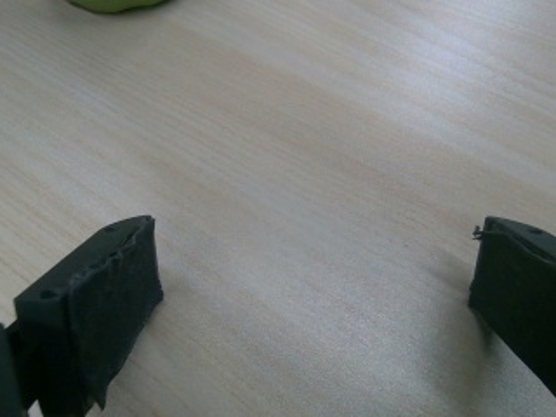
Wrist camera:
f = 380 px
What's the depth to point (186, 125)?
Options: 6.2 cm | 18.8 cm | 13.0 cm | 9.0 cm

13.0 cm

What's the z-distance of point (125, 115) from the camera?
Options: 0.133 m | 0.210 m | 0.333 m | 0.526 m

0.133 m

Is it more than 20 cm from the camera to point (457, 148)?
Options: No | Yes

No

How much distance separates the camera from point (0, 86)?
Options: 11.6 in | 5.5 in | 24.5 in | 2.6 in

5.5 in

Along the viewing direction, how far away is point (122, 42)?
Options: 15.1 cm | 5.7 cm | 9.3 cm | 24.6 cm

15.1 cm

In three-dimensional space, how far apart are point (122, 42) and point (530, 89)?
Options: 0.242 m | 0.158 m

0.158 m

